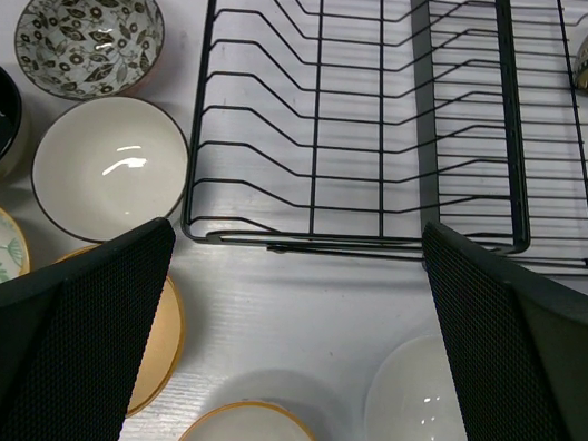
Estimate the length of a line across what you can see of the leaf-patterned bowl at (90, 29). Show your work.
Actual span ≈ 11.6 cm
Edges: (15, 36), (164, 36)
Span in pixels = 164 - 15 = 149 px
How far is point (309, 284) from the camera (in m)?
0.37
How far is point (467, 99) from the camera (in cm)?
41.9
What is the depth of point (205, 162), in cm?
38.8
